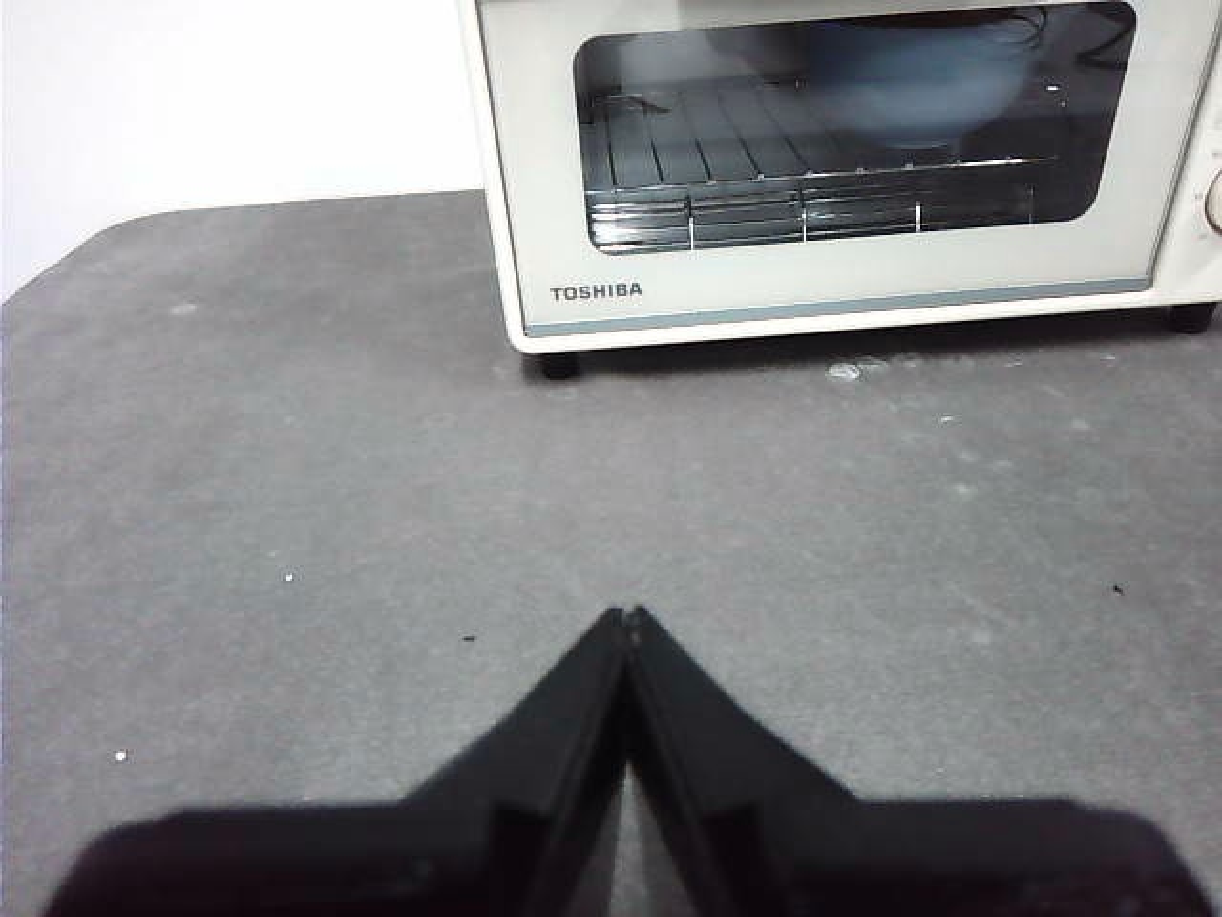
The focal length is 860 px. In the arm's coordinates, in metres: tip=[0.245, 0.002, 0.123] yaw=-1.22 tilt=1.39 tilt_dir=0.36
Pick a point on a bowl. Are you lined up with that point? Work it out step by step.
Bowl: at (915, 83)
Where the gripper would land if lowered vertically: below the image
Error right in the image: about 0.118 m
Error up in the image: about 0.292 m
Image right, in the arm's axes = (cos(yaw), sin(yaw)) = (cos(-1.22), sin(-1.22)) = (0.344, -0.939)
Image up, in the arm's axes = (-sin(yaw), cos(yaw)) = (0.939, 0.344)
Move = error right * image right + error up * image up = 0.118 * (0.344, -0.939) + 0.292 * (0.939, 0.344) = (0.315, -0.010) m
Target = tip + move = (0.245, 0.002) + (0.315, -0.010) = (0.560, -0.008) m
Length of the move = sqrt(0.315^2 + (-0.010)^2) = 0.315 m
Lined up (within 0.02 m)? 0.315 >= 0.02, so no
